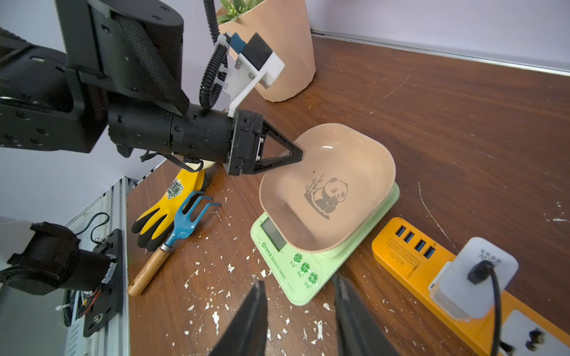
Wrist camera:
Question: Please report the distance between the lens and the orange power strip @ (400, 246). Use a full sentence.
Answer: The distance between the camera and the orange power strip @ (400, 246) comes out to 21.1 cm.

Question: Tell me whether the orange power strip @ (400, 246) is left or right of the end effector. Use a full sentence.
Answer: Measured against the claw, the orange power strip @ (400, 246) lies right.

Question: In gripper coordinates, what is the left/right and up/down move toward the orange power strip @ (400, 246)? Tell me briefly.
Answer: You'd move 11.0 cm right and 6.6 cm down.

